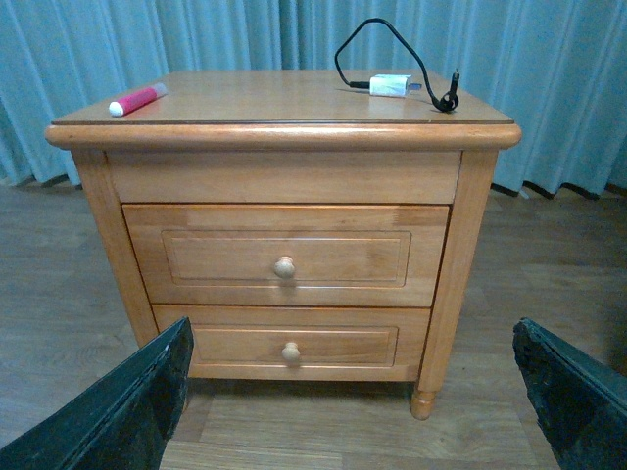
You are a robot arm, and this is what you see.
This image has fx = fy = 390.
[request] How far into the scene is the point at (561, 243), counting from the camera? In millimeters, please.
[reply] 1106mm
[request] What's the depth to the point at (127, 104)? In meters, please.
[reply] 0.424m
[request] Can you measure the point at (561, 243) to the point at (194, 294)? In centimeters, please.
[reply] 105.3cm
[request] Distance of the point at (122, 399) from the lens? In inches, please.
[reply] 2.7in
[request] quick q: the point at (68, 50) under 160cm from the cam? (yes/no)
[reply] Yes
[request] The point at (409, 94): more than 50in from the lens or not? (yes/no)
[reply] No
